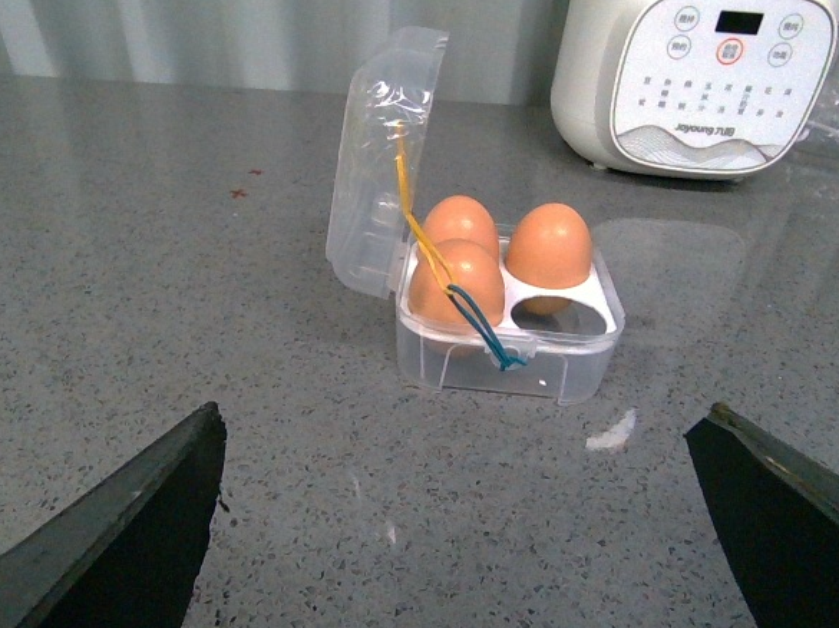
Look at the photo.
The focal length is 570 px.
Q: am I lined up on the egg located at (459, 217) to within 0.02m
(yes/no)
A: no
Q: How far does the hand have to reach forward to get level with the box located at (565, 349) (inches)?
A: 4.5in
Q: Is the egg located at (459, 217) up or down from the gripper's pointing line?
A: down
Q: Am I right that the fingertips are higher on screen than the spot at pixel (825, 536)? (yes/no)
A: yes
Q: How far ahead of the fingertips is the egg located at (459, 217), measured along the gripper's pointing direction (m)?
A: 0.175m
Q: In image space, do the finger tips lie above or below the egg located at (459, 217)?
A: below
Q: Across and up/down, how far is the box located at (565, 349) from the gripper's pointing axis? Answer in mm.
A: 56mm to the right and 62mm down
